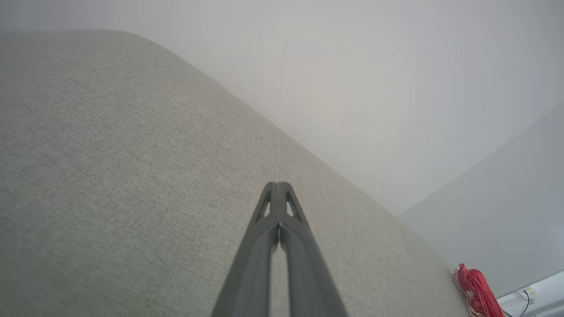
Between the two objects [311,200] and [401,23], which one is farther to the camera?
[401,23]

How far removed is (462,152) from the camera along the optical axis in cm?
69.2

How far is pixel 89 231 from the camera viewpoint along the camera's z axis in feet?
0.491

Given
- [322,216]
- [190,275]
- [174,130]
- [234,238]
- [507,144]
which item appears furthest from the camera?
[507,144]

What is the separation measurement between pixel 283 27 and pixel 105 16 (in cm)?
49.4

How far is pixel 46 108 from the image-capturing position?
18.6 cm

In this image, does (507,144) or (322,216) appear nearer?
(322,216)

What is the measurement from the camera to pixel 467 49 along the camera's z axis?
537 millimetres

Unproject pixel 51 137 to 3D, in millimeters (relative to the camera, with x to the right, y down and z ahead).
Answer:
(-195, -26, 172)

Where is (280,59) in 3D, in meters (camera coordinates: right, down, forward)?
(-0.005, -0.300, 0.588)

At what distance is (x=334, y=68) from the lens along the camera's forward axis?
591 mm

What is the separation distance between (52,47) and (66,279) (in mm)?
287

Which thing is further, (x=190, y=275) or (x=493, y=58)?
(x=493, y=58)

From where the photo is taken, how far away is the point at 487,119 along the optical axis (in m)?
0.629

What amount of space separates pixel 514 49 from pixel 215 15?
2.572 ft

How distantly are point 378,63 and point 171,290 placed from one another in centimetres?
65.7

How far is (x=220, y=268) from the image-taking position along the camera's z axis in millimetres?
187

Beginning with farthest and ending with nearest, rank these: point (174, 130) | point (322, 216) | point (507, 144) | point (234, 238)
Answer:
point (507, 144), point (322, 216), point (174, 130), point (234, 238)

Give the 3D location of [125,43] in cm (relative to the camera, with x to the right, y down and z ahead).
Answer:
(-26.3, -21.1, 34.9)

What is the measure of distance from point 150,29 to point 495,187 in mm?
1235

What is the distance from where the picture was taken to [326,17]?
53.0 centimetres

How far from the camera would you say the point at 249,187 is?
26.7cm

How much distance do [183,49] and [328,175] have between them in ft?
1.742
